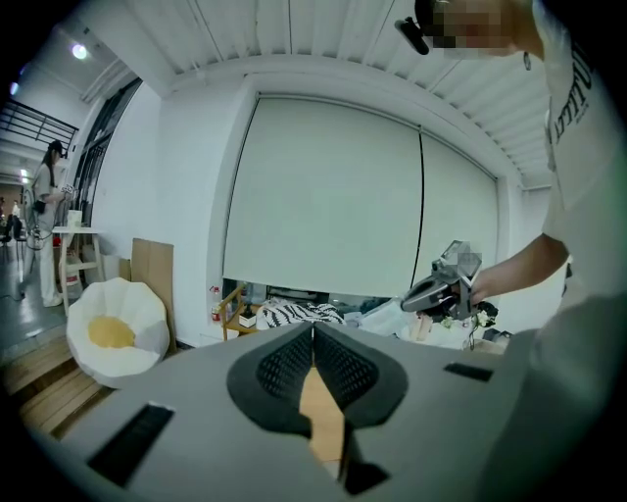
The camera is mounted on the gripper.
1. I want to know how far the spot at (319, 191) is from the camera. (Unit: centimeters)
120.1
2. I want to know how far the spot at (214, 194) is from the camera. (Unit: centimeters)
94.5
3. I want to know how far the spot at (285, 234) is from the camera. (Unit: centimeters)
120.9
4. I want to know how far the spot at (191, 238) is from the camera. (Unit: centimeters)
95.6
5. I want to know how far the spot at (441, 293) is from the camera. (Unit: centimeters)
23.3
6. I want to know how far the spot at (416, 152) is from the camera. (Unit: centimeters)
122.5
